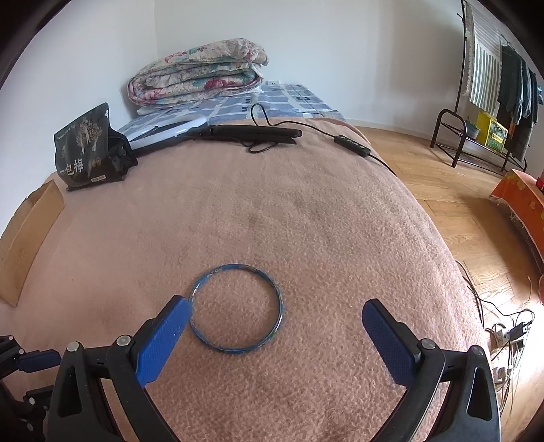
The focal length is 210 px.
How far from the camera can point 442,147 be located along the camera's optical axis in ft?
3.945

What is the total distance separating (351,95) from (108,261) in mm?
1682

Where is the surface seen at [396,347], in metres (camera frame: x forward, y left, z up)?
(0.066, -0.050, -0.046)

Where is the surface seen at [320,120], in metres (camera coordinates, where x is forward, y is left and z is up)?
(0.429, -0.110, 0.271)

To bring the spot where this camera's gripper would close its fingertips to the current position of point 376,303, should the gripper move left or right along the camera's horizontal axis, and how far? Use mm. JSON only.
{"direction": "right", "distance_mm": 51}

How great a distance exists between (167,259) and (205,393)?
0.390 ft

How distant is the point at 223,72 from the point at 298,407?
3.750 ft

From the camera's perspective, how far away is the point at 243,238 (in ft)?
0.611

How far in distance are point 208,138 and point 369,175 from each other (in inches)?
11.67

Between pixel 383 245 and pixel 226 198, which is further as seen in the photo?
pixel 226 198

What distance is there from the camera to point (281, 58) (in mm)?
1035

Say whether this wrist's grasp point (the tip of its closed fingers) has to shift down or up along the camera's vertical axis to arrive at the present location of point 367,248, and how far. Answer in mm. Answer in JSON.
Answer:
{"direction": "up", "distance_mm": 25}

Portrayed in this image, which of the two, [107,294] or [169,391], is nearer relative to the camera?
[169,391]

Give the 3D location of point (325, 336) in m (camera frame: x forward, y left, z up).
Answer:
(0.126, -0.035, -0.067)

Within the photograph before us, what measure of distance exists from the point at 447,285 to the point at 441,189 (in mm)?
1037

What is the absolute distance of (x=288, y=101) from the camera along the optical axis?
68.6 cm

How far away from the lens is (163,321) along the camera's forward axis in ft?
0.263

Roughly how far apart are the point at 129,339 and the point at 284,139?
0.338 m

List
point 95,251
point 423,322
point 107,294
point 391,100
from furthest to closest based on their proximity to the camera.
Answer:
point 391,100
point 95,251
point 107,294
point 423,322

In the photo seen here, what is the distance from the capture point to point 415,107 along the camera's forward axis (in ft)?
3.924

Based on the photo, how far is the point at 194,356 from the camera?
11.6cm

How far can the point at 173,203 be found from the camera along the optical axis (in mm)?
230

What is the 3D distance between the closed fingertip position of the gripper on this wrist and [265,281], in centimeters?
2.8

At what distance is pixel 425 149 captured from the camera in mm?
1179

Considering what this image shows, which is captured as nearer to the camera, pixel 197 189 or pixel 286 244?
pixel 286 244

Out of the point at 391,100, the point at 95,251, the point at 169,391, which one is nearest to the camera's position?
the point at 169,391

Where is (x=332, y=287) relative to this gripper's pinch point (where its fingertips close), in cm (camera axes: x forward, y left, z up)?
(2.1, -4.3, -0.2)
